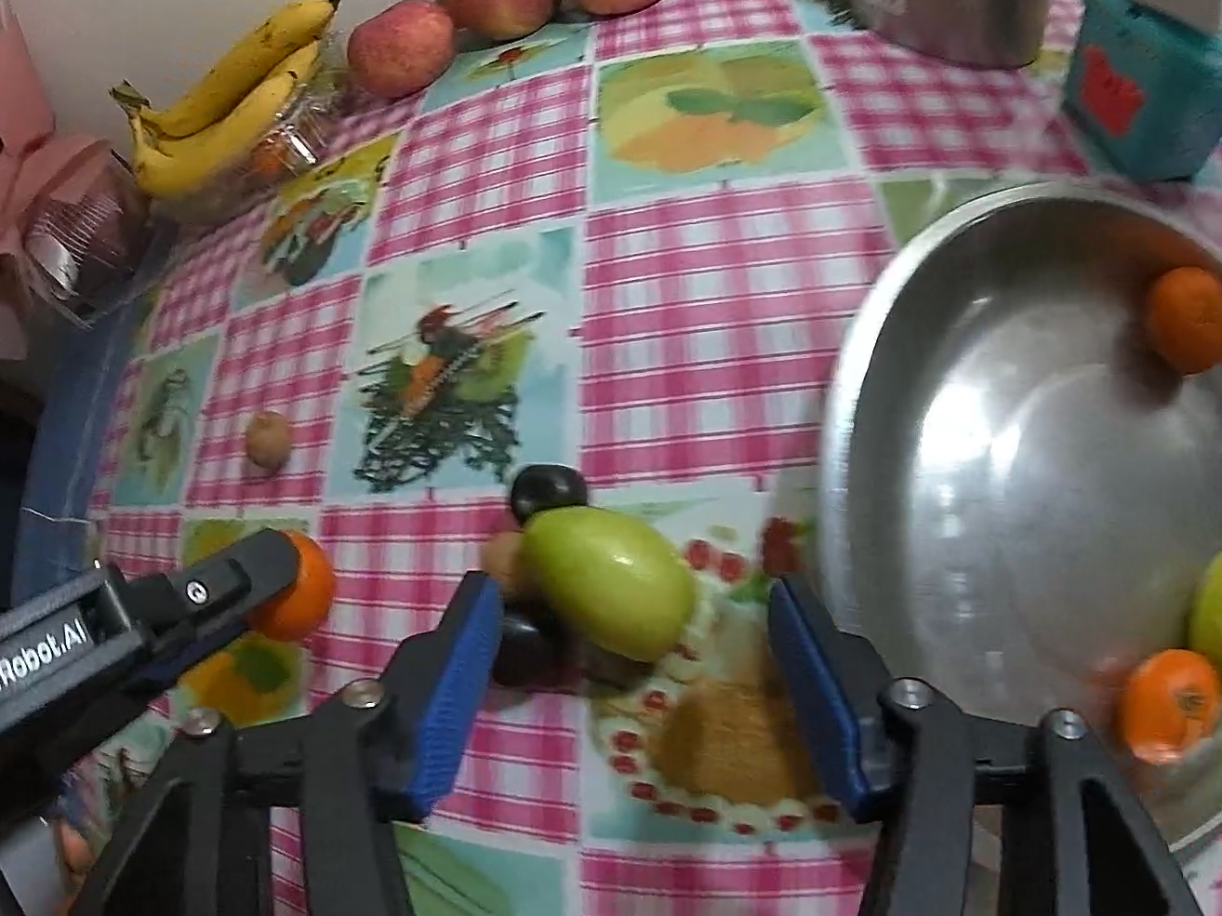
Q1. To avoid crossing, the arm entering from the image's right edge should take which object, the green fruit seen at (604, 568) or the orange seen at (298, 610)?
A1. the green fruit

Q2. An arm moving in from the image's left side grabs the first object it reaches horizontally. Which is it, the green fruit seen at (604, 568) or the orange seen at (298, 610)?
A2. the orange

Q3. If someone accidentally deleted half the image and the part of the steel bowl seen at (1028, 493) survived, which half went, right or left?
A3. left

